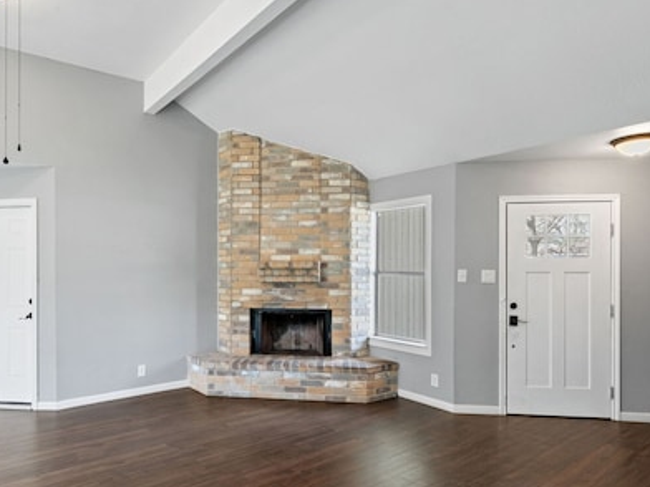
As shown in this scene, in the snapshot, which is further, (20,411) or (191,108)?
(191,108)

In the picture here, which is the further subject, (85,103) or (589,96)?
(85,103)

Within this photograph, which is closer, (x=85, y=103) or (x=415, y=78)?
(x=415, y=78)

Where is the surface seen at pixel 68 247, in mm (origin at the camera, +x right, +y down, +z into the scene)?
(-2567, 43, 4235)

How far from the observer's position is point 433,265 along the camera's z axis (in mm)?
4701

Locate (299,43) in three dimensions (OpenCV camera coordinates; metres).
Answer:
(-0.23, -1.58, 3.67)

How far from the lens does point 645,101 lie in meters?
3.23

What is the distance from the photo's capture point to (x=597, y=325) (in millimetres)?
4413

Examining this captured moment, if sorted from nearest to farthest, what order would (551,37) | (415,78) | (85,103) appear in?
(551,37) < (415,78) < (85,103)

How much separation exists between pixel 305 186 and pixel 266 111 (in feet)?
3.09

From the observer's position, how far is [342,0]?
3.15m

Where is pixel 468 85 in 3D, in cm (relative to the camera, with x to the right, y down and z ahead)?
(103, -116, 355)

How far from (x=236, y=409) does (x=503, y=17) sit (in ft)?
12.5

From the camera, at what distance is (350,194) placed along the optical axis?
516 centimetres

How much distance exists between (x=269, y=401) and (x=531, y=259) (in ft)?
9.59

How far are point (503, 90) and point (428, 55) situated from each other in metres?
0.60

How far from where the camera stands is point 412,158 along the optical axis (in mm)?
4670

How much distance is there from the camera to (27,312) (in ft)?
13.6

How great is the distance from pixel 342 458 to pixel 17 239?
12.3 feet

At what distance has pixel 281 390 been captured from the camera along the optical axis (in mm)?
4694

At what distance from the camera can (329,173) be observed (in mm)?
5150

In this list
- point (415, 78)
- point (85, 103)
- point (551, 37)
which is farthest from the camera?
point (85, 103)

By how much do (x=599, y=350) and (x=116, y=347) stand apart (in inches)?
184
